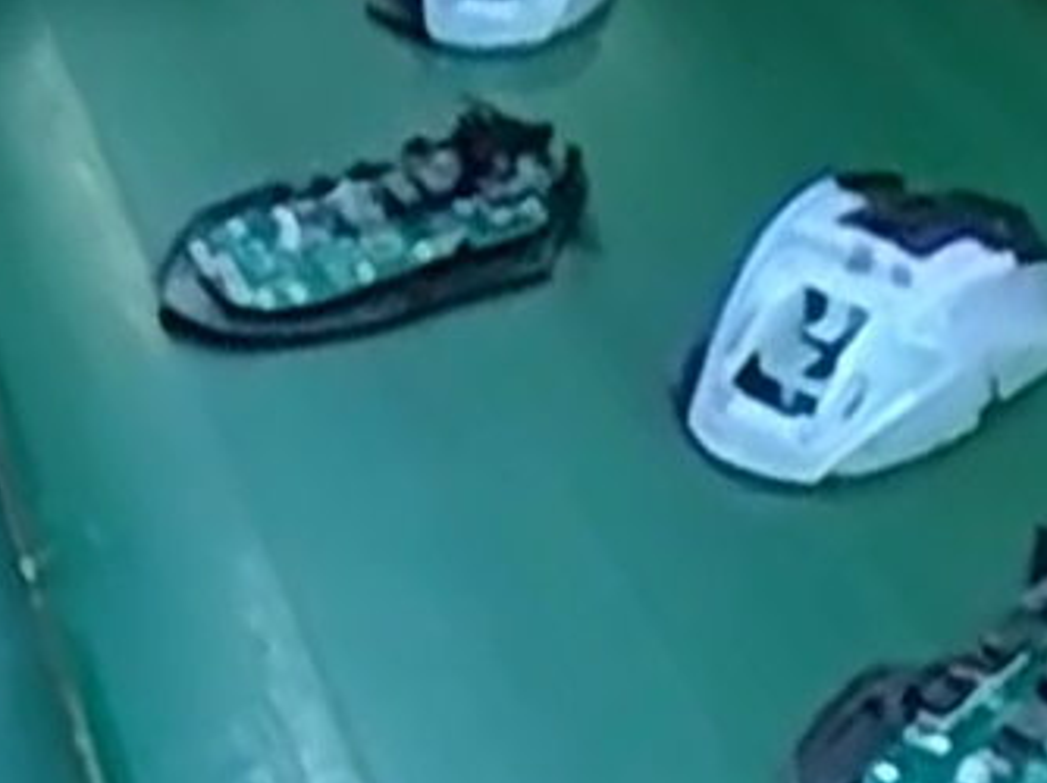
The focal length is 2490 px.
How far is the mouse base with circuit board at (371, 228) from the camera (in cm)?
65.2
